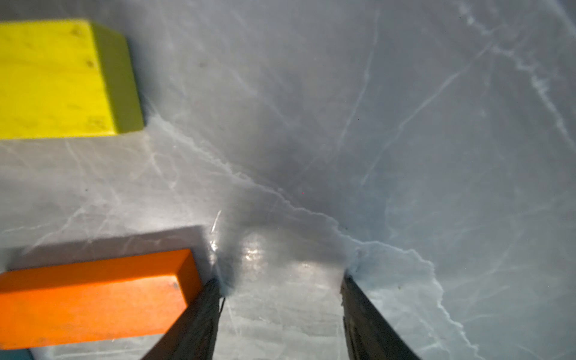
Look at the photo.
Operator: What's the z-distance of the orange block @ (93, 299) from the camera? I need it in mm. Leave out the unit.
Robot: 82
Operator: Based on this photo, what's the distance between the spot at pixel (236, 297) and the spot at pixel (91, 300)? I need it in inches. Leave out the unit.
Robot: 2.3
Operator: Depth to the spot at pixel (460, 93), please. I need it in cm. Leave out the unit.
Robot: 7.3
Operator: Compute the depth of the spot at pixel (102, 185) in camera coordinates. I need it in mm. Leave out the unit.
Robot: 83
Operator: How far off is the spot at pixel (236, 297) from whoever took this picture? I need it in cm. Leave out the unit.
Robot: 9.9
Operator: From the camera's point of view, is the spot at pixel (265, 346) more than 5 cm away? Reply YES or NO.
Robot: YES.
